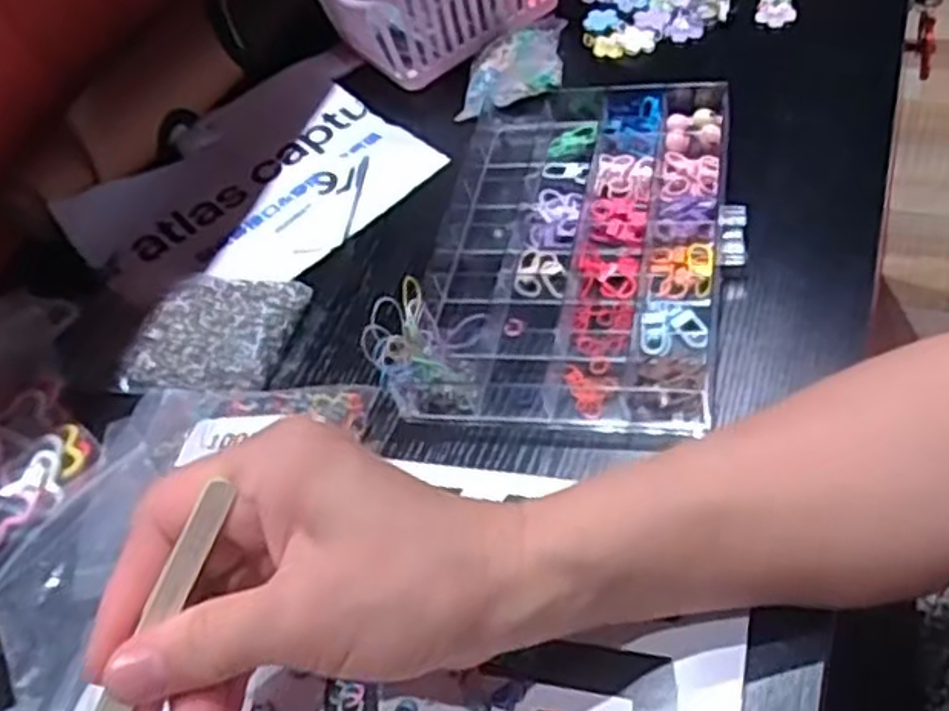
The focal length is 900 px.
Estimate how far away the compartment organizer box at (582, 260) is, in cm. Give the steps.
Endpoints: (567, 88), (567, 428)
True size: about 17.0 cm
Size in the image = 428 - 88 = 340 px
Distance from the camera = focal length * true size / size in the image = 900 * 17.0 / 340 = 45.0 cm
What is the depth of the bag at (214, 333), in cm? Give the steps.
Endpoints: (119, 389), (310, 289)
True size: about 10.7 cm
Size in the image = sqrt((310 - 119)^2 + (389 - 289)^2) = 216 px
Distance from the camera = focal length * true size / size in the image = 900 * 10.7 / 216 = 44.6 cm
